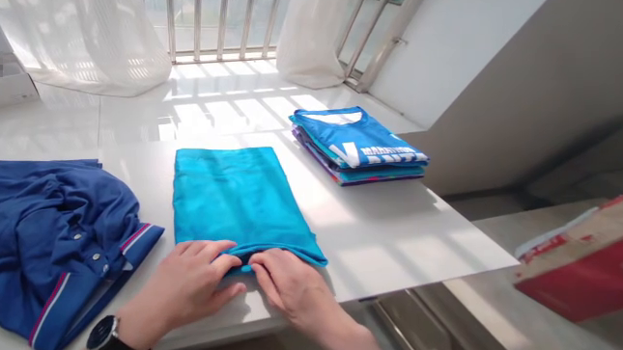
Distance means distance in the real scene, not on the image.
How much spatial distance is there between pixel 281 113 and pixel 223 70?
39.4 cm

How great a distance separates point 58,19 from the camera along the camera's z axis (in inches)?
25.17

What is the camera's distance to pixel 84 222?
0.409m

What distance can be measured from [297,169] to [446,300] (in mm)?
552

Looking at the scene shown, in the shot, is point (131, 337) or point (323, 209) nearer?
point (131, 337)

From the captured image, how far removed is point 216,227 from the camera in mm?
486

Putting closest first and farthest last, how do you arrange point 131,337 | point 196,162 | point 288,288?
1. point 131,337
2. point 288,288
3. point 196,162

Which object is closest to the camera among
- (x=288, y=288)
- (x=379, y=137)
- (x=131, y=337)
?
(x=131, y=337)

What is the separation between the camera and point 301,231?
0.531m

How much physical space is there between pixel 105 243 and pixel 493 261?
58.7 cm

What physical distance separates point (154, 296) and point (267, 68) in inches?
44.37

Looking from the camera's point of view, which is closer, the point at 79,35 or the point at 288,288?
the point at 288,288

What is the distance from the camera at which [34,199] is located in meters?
0.392

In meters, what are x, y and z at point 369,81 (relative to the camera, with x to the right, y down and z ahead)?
(0.195, -0.422, 1.105)

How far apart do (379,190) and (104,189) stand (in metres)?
0.508

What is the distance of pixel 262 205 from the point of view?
551 mm

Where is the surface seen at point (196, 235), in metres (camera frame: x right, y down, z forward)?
(-0.174, 0.128, 0.466)

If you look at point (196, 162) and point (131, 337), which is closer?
point (131, 337)

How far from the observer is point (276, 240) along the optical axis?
1.628 feet

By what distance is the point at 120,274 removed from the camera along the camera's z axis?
383 millimetres

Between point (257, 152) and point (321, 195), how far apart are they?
0.534ft

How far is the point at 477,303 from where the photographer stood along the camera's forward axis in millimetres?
875

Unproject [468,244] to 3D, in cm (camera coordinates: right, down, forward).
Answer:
(22.8, 13.5, 63.0)
